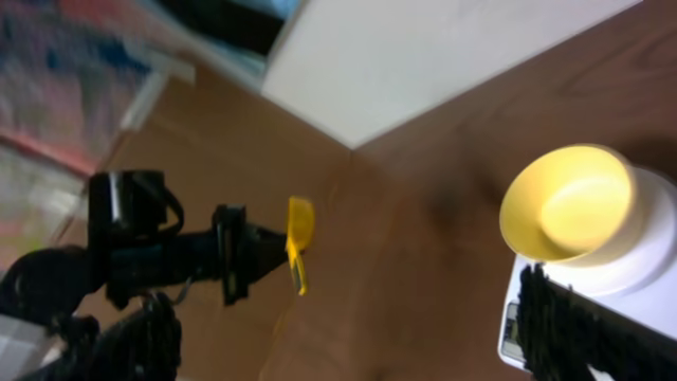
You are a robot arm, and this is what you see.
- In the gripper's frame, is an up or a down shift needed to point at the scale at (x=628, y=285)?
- Down
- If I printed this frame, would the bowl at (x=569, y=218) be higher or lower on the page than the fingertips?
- Higher
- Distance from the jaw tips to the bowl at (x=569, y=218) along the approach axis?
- 22.7cm
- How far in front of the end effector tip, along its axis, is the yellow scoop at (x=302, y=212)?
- 30.3cm
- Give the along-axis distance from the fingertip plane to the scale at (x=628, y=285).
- 15.6cm
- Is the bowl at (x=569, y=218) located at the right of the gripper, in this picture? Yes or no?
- Yes
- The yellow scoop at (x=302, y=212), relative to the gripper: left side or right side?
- Left
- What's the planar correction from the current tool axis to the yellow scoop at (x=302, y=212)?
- Left: 4.3cm, then down: 13.2cm
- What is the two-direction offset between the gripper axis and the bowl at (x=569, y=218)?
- Right: 23.3cm, then down: 9.7cm
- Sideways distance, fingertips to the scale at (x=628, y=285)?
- Right: 24.5cm
